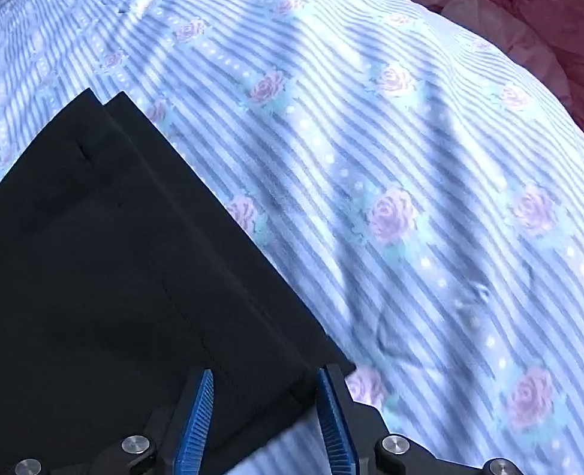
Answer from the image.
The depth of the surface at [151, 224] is 14.3 centimeters.
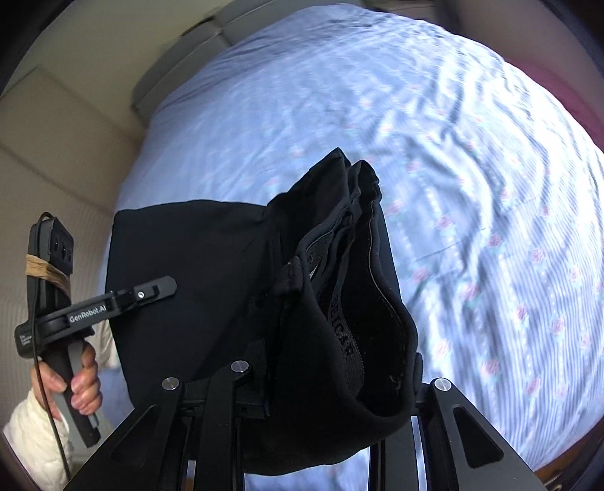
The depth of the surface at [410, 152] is 25.4 centimeters.
